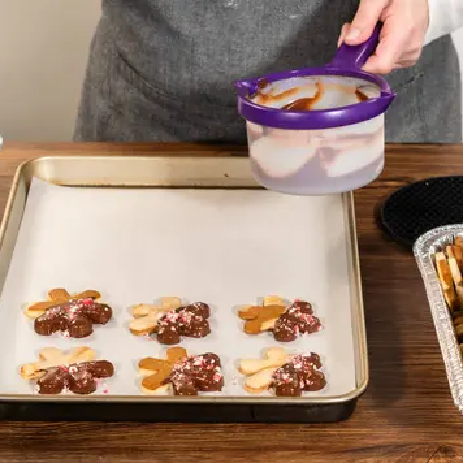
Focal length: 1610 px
Input: Planning a pinch grasp: is the plastic container seen at 317,125 narrower than the 0.23 metres finger gap? (Y/N)
Output: Y.
Input: Looking at this photo, what's the depth of the plastic container seen at 317,125? (in meters)
Output: The plastic container seen at 317,125 sits about 1.36 metres away.
